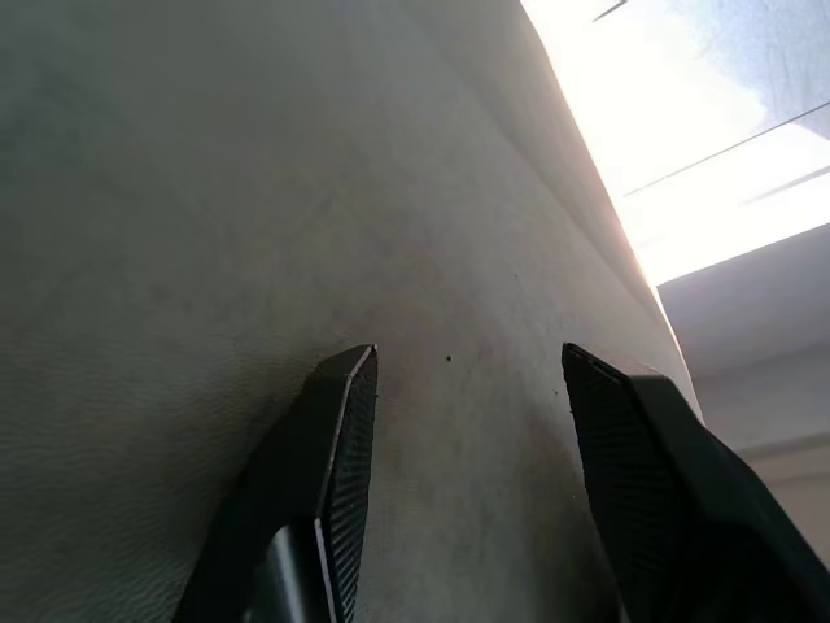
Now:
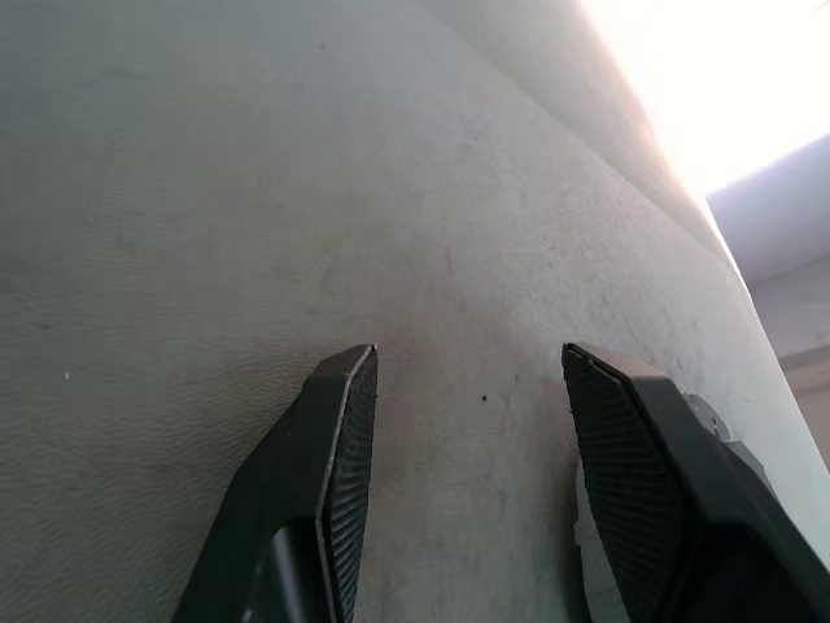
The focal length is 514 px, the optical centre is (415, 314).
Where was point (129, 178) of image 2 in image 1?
[174, 172]
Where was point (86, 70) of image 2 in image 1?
[149, 67]
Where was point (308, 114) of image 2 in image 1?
[331, 144]
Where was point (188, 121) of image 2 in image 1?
[230, 130]
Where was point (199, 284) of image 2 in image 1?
[223, 282]
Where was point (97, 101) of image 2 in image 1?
[156, 97]
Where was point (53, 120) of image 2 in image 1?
[117, 106]
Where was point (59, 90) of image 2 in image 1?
[125, 80]
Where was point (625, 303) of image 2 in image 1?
hidden
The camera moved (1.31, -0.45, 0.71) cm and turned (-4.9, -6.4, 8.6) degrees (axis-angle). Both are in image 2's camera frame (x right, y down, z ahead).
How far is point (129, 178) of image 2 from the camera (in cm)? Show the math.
In image 1: (174, 172)
Lens distortion: small
Corrected for the turn = (174, 172) rotated by (4.9, 6.4, -8.6) degrees = (215, 165)
Disparity in x = 215 - 129 = 86 px
Pixels from centre = 215 - 415 = -200 px
Depth = (focal length * move right - pixels from centre * move ahead) / disparity = (514 * 1.31 - (-200) * 0.71) / 86 = (673.34 - (-142)) / 86 = 815.34 / 86 = 9.5 cm
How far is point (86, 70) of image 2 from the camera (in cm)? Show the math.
In image 1: (149, 67)
Lens distortion: small
Corrected for the turn = (149, 67) rotated by (4.9, 6.4, -8.6) degrees = (173, 65)
Disparity in x = 173 - 86 = 87 px
Pixels from centre = 173 - 415 = -242 px
Depth = (focal length * move right - pixels from centre * move ahead) / disparity = (514 * 1.31 - (-242) * 0.71) / 87 = (673.34 - (-171.82)) / 87 = 845.16 / 87 = 9.7 cm
